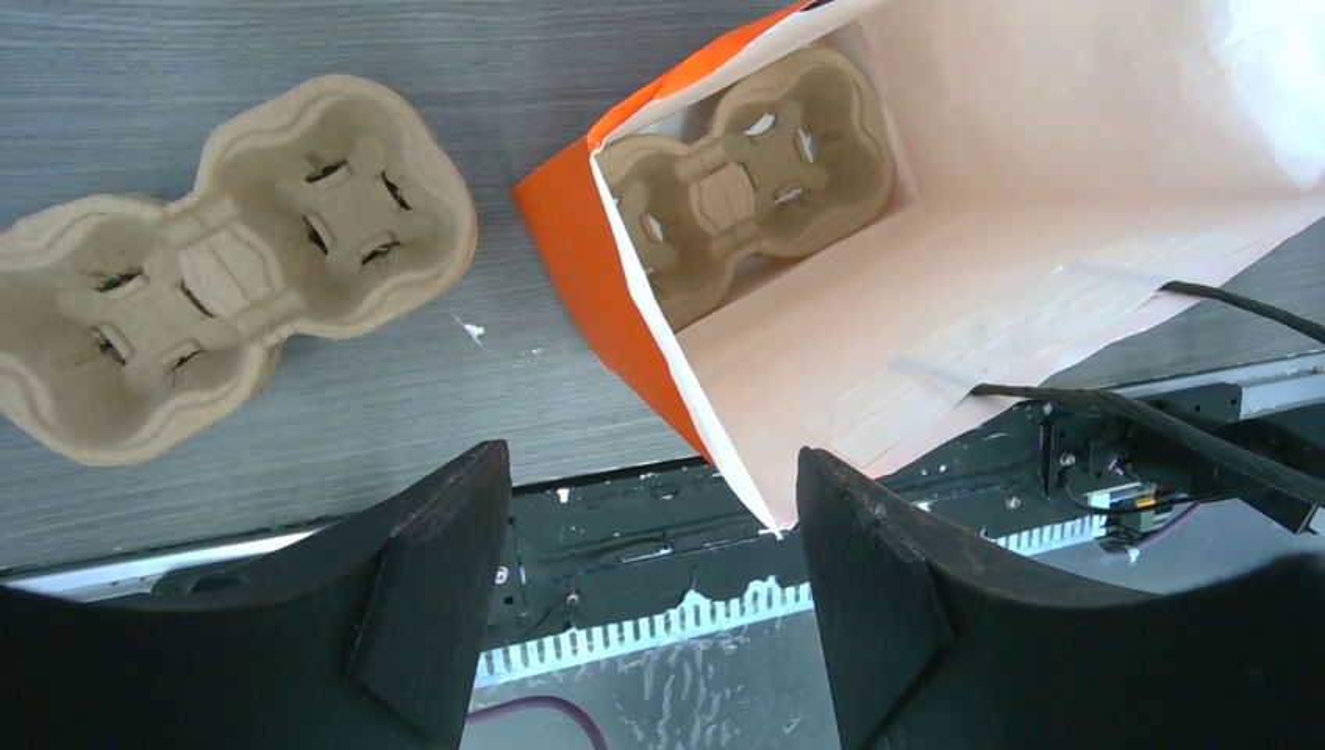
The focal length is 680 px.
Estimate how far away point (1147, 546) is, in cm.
58.8
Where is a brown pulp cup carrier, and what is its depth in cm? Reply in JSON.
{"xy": [775, 186], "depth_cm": 43.4}
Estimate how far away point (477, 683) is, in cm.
44.1
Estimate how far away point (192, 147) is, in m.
0.343
